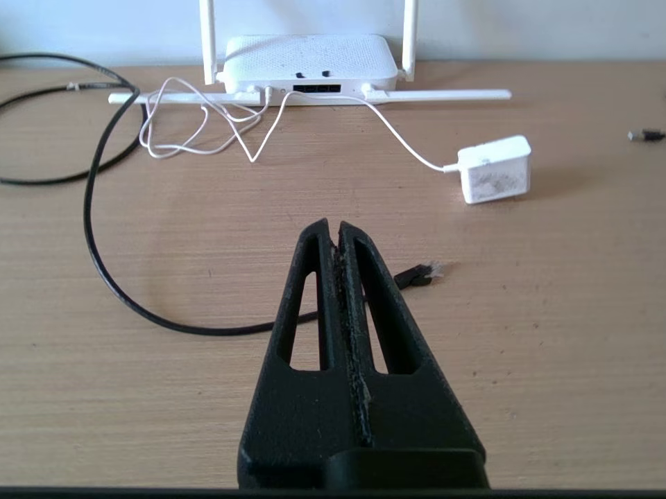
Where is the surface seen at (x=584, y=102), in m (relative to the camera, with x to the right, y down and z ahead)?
(0.300, -0.177, 0.568)

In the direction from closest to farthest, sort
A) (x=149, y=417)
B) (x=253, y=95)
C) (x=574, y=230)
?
(x=149, y=417) → (x=574, y=230) → (x=253, y=95)

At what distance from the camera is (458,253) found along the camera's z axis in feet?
1.276

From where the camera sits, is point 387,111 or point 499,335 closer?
point 499,335

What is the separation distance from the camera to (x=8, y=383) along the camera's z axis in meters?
0.284

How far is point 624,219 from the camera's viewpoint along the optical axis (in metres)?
0.431

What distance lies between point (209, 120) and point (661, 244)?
0.456 metres

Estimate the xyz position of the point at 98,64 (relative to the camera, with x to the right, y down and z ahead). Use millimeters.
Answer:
(-306, -241, 563)

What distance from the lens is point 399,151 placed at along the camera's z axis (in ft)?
1.573

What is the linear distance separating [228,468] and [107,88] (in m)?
0.485

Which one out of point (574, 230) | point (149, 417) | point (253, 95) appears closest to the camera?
point (149, 417)

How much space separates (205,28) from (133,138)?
6.69 inches

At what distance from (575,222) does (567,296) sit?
9.1cm

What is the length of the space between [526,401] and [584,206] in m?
0.221

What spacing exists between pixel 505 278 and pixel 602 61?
0.454 meters

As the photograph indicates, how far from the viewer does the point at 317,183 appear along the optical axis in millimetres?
439

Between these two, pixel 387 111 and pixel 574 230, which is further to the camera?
pixel 387 111

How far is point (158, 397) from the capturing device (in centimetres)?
28.6

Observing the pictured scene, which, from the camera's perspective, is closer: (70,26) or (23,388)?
(23,388)

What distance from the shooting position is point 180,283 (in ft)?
1.143

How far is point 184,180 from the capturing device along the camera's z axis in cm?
43.1

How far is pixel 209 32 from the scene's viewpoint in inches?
21.14

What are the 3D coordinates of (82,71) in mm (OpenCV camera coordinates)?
(-328, -234, 565)
